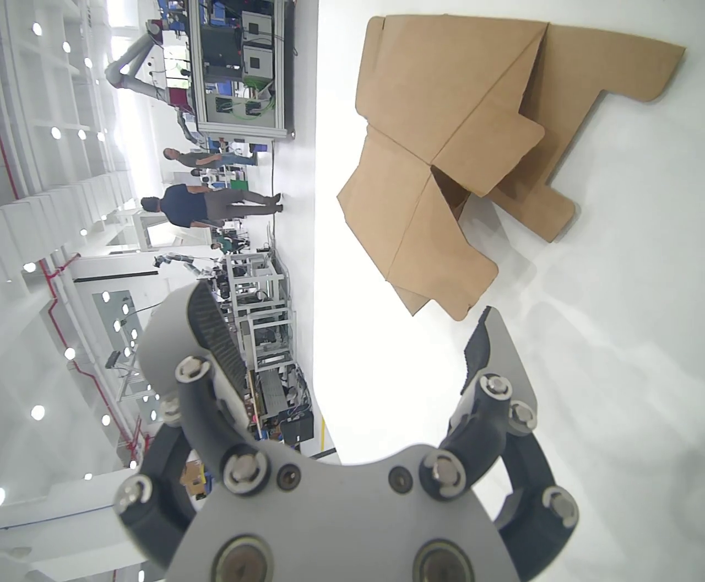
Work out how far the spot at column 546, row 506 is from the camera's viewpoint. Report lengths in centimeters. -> That's 6.0 centimeters.
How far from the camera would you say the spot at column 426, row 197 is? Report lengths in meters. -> The depth is 0.144 meters.
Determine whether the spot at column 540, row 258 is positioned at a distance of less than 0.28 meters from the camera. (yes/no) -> Yes
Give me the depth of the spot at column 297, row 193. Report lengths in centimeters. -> About 279.2 centimeters.
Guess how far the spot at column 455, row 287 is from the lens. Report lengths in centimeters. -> Somewhere near 13.8 centimeters.
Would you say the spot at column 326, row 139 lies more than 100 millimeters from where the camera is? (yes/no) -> Yes
